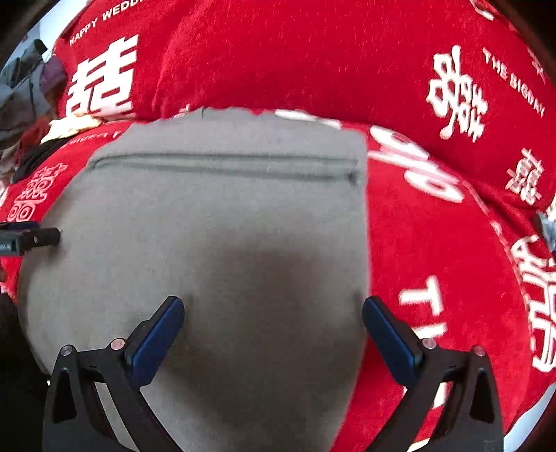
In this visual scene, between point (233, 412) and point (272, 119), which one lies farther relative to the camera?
point (272, 119)

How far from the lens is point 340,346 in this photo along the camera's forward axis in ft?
0.36

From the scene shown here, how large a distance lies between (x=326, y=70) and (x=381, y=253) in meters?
0.31

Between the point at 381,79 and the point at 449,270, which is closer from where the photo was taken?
the point at 449,270

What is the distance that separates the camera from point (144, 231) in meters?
0.16

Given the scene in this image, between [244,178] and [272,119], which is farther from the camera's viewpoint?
[272,119]

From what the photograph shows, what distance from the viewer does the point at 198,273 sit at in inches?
5.42

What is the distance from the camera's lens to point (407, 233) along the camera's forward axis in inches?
6.72

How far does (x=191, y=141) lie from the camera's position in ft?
0.77

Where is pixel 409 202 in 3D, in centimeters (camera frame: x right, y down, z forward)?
(15.2, -3.7, 20.2)

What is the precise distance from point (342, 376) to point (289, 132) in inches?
10.52

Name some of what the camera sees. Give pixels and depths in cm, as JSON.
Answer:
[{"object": "grey garment", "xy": [222, 236], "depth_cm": 15.6}, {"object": "red blanket", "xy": [434, 243], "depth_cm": 16.4}]

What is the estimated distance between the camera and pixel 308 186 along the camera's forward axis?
189mm

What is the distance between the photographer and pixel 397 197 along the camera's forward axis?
0.21 m

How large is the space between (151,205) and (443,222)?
30.8 centimetres

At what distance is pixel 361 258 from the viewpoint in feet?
0.47

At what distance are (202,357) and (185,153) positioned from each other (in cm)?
20.0

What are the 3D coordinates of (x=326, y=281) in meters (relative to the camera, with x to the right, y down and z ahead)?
(0.035, 0.030, 0.135)
